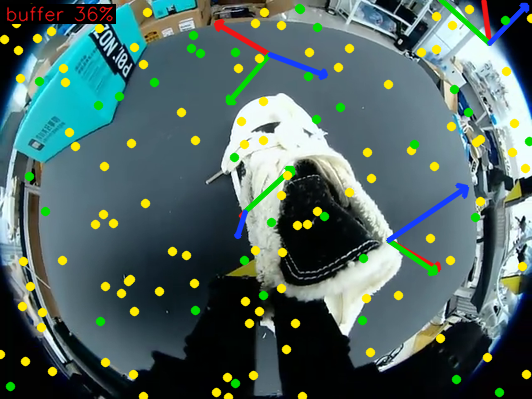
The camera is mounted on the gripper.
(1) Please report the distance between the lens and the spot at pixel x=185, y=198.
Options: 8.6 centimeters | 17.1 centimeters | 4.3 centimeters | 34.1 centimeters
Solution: 17.1 centimeters
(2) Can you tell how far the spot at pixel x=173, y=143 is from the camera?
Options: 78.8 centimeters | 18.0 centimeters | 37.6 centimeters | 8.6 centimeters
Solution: 18.0 centimeters
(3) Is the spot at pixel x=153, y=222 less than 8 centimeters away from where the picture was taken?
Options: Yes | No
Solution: No
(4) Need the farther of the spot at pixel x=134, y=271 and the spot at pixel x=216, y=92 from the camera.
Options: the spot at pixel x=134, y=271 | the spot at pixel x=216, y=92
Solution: the spot at pixel x=216, y=92
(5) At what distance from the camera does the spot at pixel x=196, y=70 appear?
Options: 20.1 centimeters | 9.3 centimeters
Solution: 20.1 centimeters
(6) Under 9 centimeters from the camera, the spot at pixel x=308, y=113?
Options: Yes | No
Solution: No
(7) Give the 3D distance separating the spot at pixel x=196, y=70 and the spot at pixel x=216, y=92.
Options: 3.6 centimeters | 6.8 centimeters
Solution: 6.8 centimeters
